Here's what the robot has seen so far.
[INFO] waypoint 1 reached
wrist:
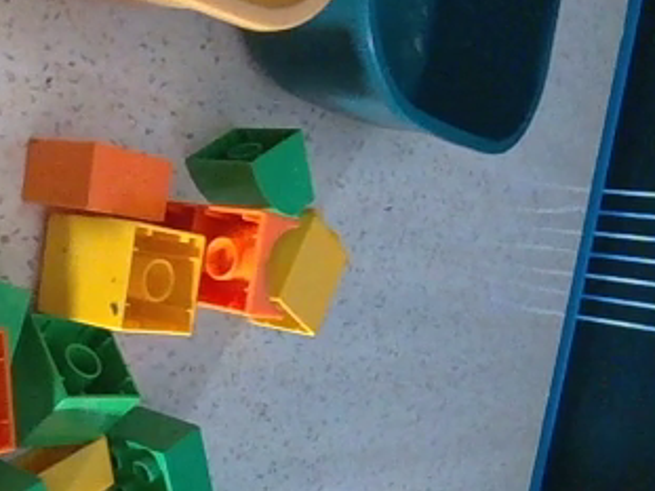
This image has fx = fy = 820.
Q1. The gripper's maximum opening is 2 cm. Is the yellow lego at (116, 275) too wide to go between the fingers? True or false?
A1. True.

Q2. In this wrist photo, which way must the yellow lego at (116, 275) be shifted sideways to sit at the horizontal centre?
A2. Right.

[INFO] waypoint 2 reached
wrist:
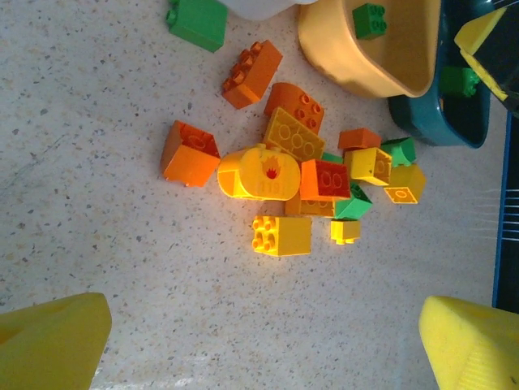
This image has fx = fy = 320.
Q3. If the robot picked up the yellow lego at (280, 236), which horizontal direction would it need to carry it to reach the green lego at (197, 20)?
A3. Left.

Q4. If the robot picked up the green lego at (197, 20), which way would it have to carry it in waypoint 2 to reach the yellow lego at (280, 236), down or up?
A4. Down.

